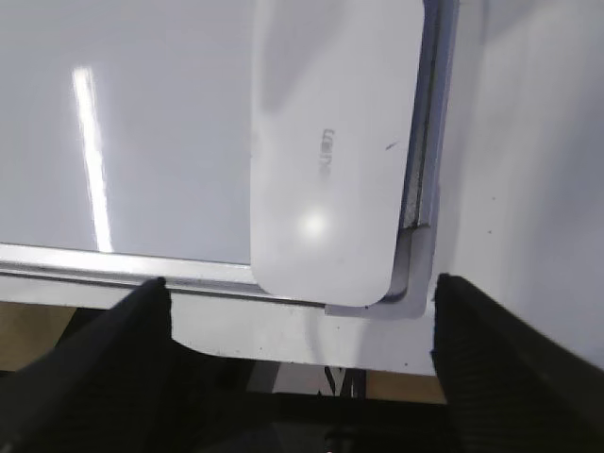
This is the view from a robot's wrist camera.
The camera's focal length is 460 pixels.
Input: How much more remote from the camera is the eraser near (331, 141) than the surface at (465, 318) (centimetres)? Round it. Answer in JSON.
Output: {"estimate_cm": 8}
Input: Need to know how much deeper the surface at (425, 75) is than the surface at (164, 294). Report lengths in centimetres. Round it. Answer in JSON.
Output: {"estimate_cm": 7}
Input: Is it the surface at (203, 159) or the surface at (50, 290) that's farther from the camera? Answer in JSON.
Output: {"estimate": "surface at (50, 290)"}
